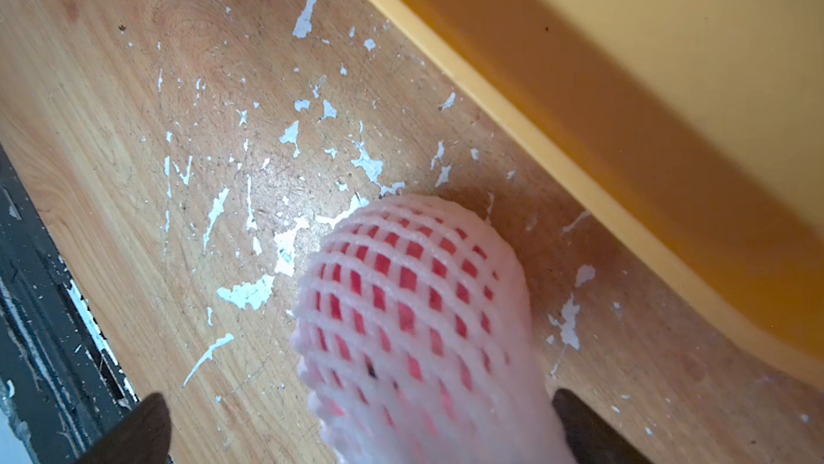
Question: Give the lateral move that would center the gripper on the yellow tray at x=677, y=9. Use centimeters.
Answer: right 11.3 cm

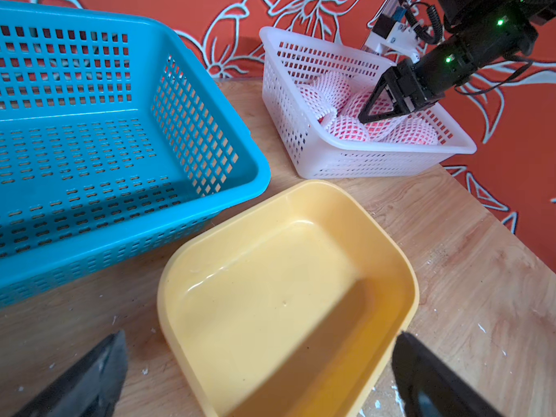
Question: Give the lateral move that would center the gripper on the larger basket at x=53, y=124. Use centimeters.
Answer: left 23.7 cm

